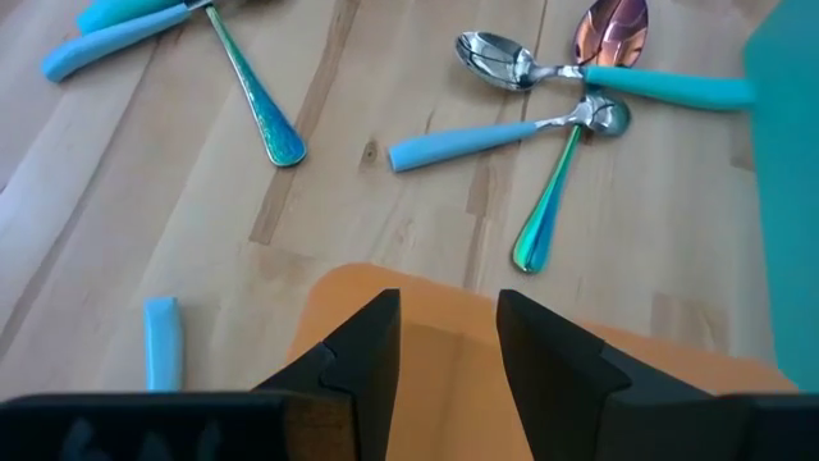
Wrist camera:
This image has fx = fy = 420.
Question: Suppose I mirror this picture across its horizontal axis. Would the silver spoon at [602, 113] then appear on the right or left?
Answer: right

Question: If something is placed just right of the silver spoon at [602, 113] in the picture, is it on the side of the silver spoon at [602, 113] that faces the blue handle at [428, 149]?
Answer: no

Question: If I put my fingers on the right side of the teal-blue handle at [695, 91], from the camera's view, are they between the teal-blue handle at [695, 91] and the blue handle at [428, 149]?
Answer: no

